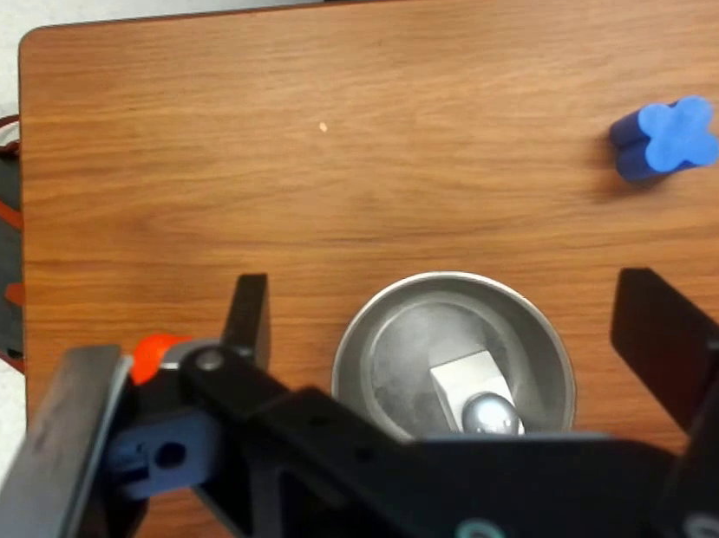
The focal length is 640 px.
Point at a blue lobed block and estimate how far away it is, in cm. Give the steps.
Pixel: (663, 140)
Edges: (656, 103), (671, 172)
Size in pixels = sqrt((671 - 656)^2 + (172 - 103)^2) = 71 px
Real size: about 3.7 cm
Depth = focal length * real size / size in pixels = 640 * 3.7 / 71 = 33.4 cm
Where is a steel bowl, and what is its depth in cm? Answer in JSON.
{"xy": [444, 315], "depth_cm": 36.8}
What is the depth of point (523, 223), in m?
0.371
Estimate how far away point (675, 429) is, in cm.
36.2
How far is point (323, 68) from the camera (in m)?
0.383
